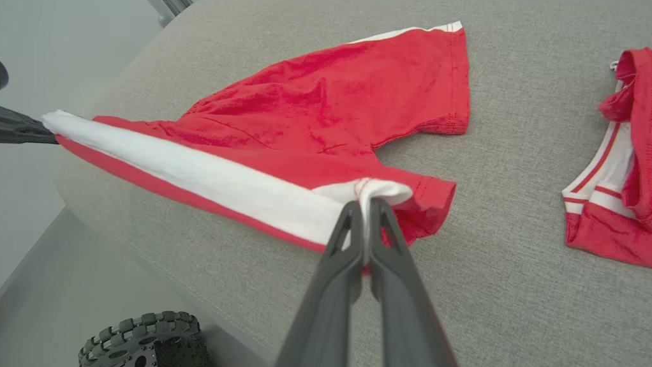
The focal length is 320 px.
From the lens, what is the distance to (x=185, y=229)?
387mm

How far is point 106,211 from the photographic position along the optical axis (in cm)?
47.4

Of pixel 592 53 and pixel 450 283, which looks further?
pixel 592 53

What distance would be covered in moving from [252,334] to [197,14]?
631mm

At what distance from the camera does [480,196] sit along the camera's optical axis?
257mm

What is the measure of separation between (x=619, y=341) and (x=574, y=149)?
147 mm

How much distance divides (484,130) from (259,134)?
0.758 ft

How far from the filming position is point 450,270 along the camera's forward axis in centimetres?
24.4

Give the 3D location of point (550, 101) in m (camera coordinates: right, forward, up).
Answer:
(0.208, 0.272, 0.076)

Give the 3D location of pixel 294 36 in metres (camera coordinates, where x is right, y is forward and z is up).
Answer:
(-0.045, 0.468, 0.217)

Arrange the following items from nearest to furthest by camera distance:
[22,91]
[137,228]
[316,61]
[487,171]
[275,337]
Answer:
[487,171], [275,337], [316,61], [137,228], [22,91]

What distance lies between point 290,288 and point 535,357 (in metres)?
0.203

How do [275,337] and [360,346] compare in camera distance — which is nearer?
[360,346]

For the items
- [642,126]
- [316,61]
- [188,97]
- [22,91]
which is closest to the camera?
[642,126]

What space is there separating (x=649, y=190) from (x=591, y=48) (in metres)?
0.183

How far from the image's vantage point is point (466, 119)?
0.284 meters

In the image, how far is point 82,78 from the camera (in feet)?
3.108

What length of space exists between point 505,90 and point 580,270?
0.176m

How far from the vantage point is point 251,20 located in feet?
1.790

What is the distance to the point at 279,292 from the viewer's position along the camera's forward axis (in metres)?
0.304

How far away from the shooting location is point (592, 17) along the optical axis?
12.18 inches

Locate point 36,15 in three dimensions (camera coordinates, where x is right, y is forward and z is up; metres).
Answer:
(-0.728, 0.815, 0.422)
